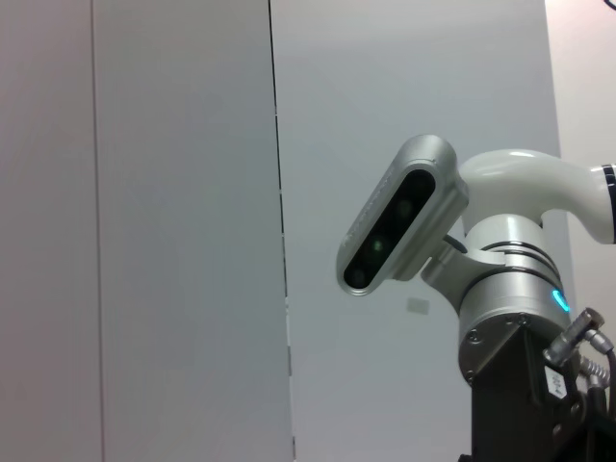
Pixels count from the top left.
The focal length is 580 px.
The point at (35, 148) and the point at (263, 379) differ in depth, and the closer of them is the point at (35, 148).
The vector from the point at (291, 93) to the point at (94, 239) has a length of 47.3 cm.
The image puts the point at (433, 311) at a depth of 82.9 cm.
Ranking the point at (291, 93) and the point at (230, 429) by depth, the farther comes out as the point at (291, 93).
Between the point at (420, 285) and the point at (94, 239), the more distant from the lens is the point at (420, 285).
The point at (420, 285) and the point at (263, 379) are 25.8 cm apart.
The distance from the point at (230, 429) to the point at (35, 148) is 41.8 cm.
